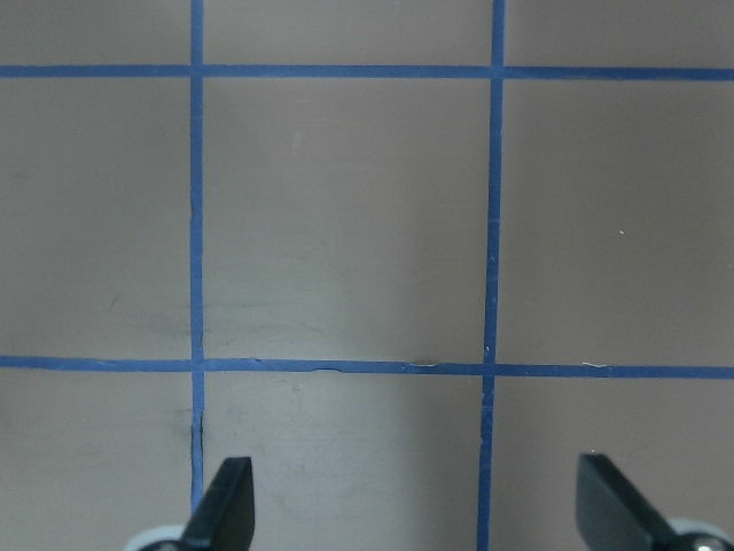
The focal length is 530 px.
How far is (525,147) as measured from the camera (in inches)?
16.67

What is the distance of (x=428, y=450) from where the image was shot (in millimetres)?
440

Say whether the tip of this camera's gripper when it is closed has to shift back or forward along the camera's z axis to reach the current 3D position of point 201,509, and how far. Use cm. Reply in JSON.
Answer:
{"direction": "back", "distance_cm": 4.3}

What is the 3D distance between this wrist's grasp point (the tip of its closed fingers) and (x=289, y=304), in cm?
28.8

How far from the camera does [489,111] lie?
422 millimetres

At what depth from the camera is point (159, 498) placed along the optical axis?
447 millimetres

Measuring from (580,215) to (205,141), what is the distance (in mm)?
308

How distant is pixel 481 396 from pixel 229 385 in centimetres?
20.8

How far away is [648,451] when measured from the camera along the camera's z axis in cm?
43.6

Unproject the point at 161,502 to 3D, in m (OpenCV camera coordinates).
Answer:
(-0.178, 0.192, 0.447)

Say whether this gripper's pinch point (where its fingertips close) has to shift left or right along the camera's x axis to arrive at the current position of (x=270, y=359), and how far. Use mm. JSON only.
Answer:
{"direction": "left", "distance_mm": 96}

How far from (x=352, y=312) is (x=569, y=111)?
9.29 inches

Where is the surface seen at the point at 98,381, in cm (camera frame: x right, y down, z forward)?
(-22.9, 8.9, 44.2)

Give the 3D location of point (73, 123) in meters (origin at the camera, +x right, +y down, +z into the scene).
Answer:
(-0.242, -0.123, 0.429)

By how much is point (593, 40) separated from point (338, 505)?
429 mm

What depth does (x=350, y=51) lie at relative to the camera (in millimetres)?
422

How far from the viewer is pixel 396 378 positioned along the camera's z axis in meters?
0.437

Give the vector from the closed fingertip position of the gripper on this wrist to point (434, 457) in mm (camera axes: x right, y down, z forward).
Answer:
(40, 93, 280)

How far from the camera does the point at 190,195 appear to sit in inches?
16.97

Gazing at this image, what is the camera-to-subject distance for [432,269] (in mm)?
431

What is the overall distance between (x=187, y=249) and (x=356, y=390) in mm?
180

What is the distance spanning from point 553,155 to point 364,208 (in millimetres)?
157
